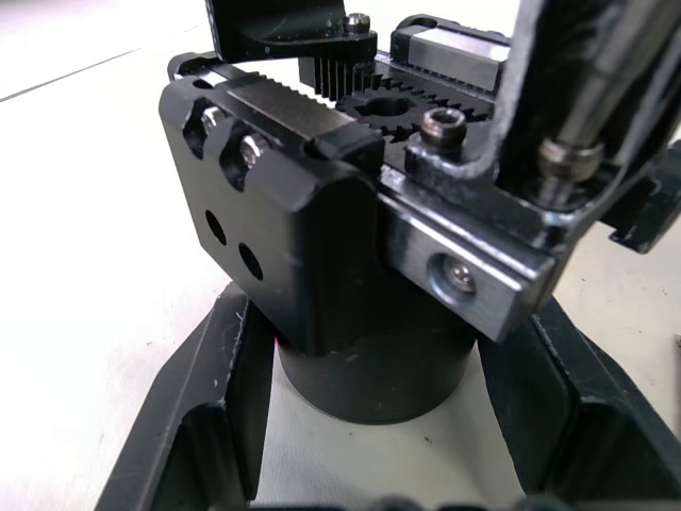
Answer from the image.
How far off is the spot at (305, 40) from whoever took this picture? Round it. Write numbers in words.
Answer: three inches
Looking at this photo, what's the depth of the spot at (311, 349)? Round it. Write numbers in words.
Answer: two inches
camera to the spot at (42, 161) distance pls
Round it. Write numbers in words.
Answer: six inches
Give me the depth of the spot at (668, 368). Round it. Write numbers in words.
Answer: four inches
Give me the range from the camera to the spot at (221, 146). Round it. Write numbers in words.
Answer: two inches
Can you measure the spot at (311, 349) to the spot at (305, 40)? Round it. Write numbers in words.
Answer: two inches
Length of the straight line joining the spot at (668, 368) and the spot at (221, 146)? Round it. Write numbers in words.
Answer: four inches
